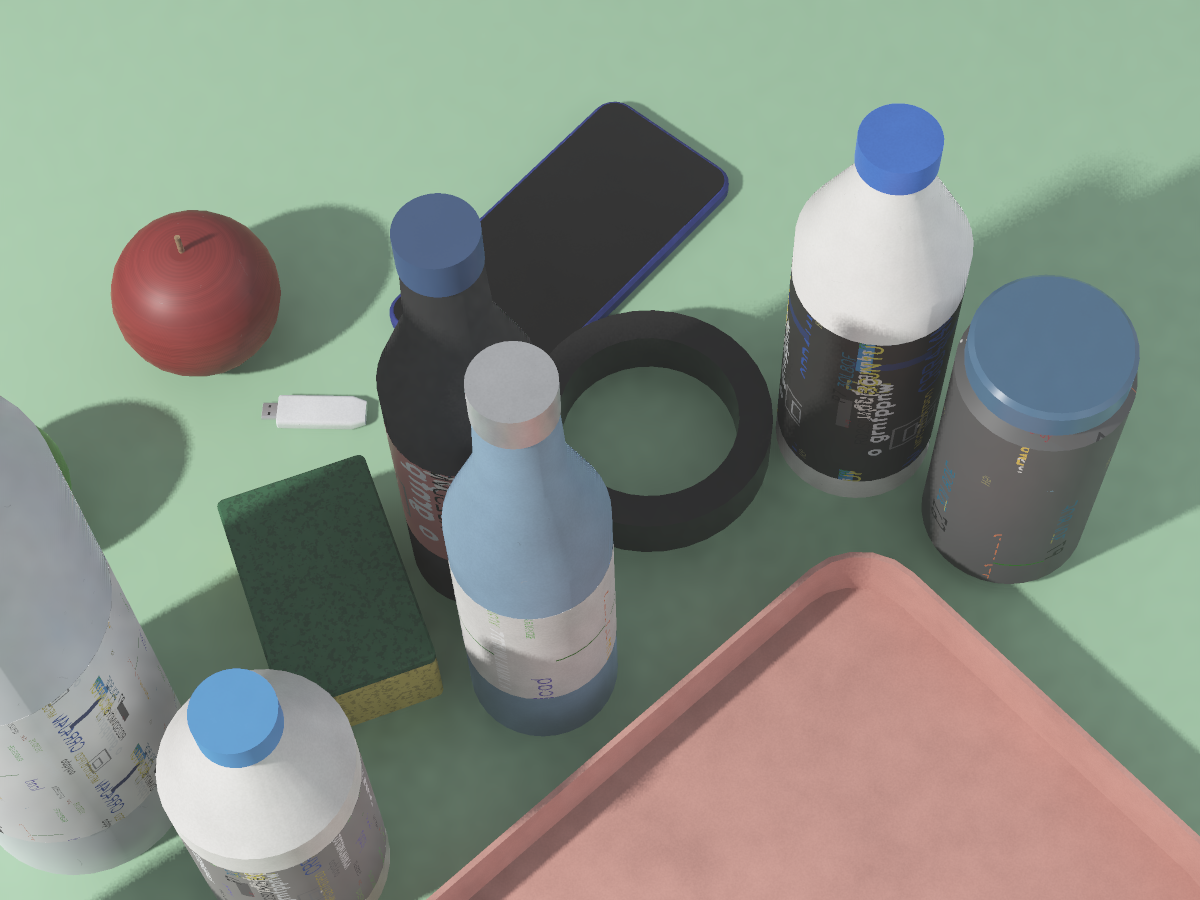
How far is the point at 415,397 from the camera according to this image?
77.1cm

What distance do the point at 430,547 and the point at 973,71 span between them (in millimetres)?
364

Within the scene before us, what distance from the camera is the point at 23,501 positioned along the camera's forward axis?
65.5 cm

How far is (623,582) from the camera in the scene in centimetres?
90.6

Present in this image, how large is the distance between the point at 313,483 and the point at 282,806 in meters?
0.186

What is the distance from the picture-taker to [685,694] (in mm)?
859

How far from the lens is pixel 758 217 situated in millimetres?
992

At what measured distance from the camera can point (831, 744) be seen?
867 millimetres

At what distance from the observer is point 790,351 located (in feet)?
2.828

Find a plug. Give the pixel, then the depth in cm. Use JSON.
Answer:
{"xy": [316, 412], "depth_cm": 94.1}

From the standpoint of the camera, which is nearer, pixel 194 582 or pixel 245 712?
pixel 245 712

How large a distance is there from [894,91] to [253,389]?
33.0 centimetres

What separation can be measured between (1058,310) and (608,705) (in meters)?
0.240

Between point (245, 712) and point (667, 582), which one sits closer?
point (245, 712)

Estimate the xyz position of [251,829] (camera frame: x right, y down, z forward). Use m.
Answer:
(-0.117, 0.128, 0.734)

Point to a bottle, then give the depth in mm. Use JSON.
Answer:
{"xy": [272, 791], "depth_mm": 730}

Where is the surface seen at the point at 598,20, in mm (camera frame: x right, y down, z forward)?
(-1, -206, 1048)

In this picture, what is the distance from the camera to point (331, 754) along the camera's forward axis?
0.746 metres

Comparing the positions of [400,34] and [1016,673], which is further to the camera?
[400,34]
